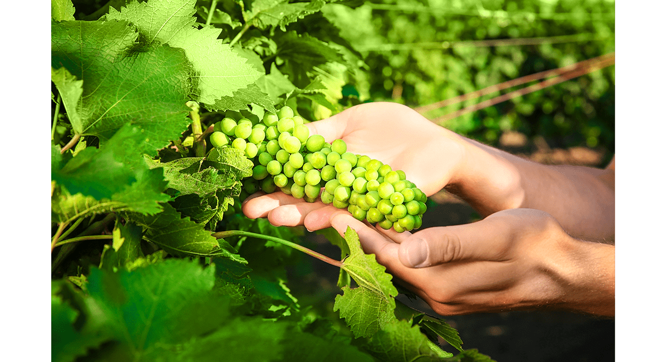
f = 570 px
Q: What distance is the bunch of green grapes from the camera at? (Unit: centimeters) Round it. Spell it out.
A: forty-four centimetres
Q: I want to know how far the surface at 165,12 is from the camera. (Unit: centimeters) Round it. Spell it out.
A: thirty-five centimetres
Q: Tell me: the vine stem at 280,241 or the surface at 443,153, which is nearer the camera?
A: the vine stem at 280,241
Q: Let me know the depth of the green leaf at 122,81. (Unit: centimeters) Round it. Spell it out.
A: thirty-three centimetres
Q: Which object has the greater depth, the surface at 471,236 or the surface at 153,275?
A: the surface at 471,236
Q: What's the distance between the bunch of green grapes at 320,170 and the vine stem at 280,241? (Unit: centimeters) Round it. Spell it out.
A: eight centimetres
